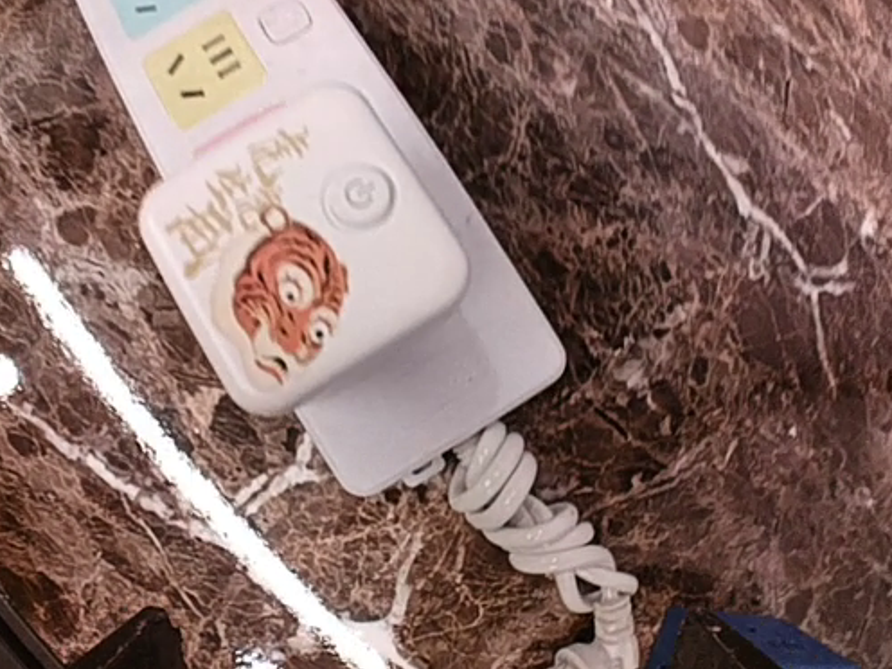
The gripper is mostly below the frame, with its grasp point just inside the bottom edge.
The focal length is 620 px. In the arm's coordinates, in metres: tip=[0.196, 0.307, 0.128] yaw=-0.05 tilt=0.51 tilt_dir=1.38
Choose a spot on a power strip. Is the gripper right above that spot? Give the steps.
Power strip: pixel (214, 22)
Spot straight below the gripper: (403, 509)
Error right in the picture: about -0.064 m
Error up in the picture: about 0.161 m
Picture right, in the arm's axes = (cos(yaw), sin(yaw)) = (cos(-0.05), sin(-0.05)) = (0.999, -0.050)
Picture up, in the arm's axes = (-sin(yaw), cos(yaw)) = (0.050, 0.999)
Move = error right * picture right + error up * picture up = -0.064 * (0.999, -0.050) + 0.161 * (0.050, 0.999) = (-0.056, 0.164) m
New position = tip + move = (0.196, 0.307) + (-0.056, 0.164) = (0.140, 0.471) m
Distance to move = sqrt((-0.056)^2 + 0.164^2) = 0.173 m
Lined up (within 0.02 m)? 0.173 >= 0.02, so no
